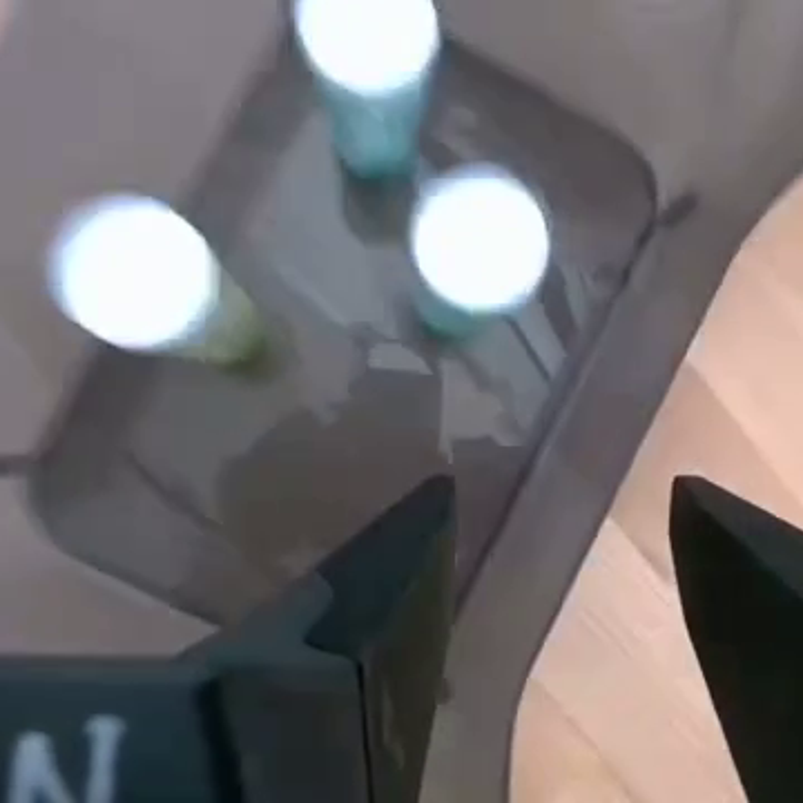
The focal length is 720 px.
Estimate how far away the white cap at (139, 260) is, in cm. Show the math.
Physical size ≈ 2.8 cm
Opposite edges: (93, 335), (172, 210)
Apparent size = √((172 - 93)² + (335 - 210)²) = 148 px
Distance from the camera = focal length · physical size / apparent size = 720 · 2.8 / 148 = 13.6 cm
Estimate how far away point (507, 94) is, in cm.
22.0
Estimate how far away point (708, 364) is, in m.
0.226
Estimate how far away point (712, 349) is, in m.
0.226
